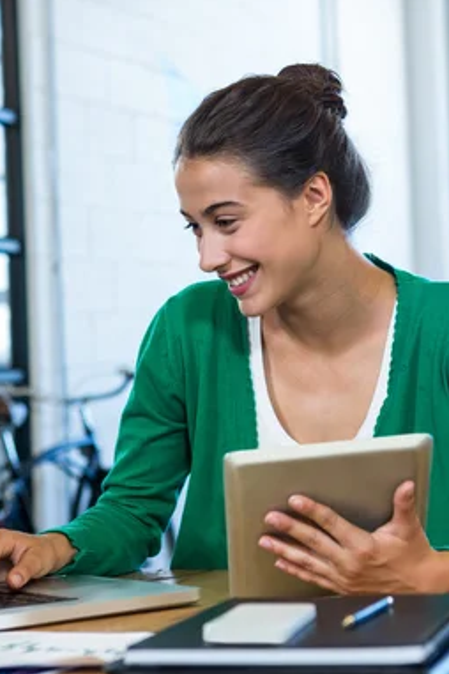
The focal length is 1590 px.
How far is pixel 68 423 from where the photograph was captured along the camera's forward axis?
5.37 metres

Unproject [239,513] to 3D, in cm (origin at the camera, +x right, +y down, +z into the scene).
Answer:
(1, 16, 141)

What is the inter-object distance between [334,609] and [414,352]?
0.79 metres

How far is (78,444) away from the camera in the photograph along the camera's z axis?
502cm

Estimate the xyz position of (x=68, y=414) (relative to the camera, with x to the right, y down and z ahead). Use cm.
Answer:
(-53, 26, 537)

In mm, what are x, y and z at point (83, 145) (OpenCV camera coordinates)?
(-490, -666, 5522)

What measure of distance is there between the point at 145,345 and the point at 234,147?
12.3 inches

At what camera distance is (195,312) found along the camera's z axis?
2.04 meters

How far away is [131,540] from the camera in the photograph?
75.3 inches

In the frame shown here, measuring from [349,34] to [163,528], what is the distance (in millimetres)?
6193

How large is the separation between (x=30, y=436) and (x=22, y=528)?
47 centimetres

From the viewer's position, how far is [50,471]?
5.33 metres

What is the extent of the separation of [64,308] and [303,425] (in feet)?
11.5

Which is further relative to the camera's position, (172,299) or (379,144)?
(379,144)

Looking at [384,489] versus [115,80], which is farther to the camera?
[115,80]

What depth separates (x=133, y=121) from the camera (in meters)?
5.83

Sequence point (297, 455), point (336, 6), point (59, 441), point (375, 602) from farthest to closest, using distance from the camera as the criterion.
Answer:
1. point (336, 6)
2. point (59, 441)
3. point (297, 455)
4. point (375, 602)

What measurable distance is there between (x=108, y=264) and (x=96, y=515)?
3.77 m

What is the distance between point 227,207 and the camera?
1.88 metres

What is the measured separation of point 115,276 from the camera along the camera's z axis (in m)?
5.69

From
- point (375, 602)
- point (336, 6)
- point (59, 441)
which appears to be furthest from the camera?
point (336, 6)

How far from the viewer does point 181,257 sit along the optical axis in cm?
617

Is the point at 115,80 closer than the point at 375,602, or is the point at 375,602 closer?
the point at 375,602
